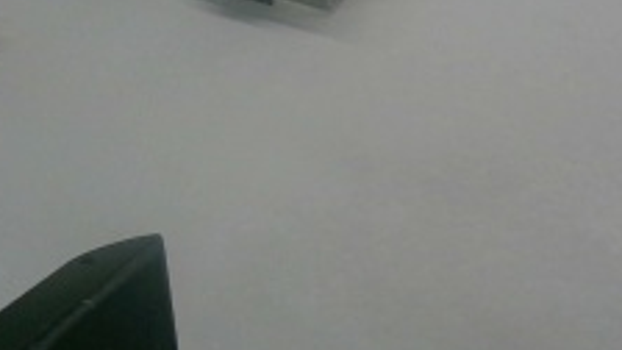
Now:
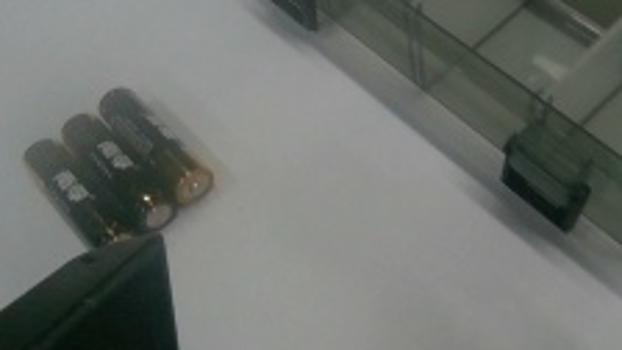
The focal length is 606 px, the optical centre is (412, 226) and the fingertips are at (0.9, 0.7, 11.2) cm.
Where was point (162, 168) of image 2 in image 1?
out of view
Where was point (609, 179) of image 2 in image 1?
out of view
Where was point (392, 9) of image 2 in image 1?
out of view
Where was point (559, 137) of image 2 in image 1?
out of view
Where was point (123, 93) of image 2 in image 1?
out of view
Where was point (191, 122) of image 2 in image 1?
out of view
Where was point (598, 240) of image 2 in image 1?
[296, 10]
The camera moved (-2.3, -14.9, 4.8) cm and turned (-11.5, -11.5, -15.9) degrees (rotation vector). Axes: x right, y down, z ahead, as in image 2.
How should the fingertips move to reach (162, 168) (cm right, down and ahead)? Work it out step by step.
Same point in image 1: out of view, so can't triangulate
Depth ~ 19.3 cm
Right of the camera = (x - centre x) * depth / focal length = (162 - 412) * 19.3 / 606 = -8.0 cm
Down from the camera = (y - centre y) * depth / focal length = (168 - 226) * 19.3 / 606 = -1.8 cm
From the fingertips = (right, down, depth) - fingertips = (-8.0, -1.8, 19.3) - (0.9, 0.7, 11.2) = (-8.9, -2.5, 8.1) cm
Would closing now pinch that exact spot? no
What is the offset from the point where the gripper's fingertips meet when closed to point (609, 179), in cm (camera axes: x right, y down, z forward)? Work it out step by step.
Same point in image 1: out of view, so can't triangulate
Depth ~ 15.7 cm
Right of the camera = (x - centre x) * depth / focal length = (609 - 412) * 15.7 / 606 = 5.1 cm
Down from the camera = (y - centre y) * depth / focal length = (179 - 226) * 15.7 / 606 = -1.2 cm
From the fingertips = (right, down, depth) - fingertips = (5.1, -1.2, 15.7) - (0.9, 0.7, 11.2) = (4.2, -1.9, 4.5) cm
Would closing now pinch that exact spot? no
